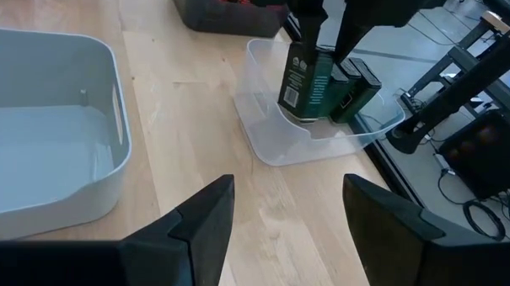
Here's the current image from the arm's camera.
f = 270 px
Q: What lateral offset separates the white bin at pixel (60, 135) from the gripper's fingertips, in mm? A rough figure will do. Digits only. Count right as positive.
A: -196
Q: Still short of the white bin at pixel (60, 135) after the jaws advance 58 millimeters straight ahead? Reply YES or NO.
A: YES
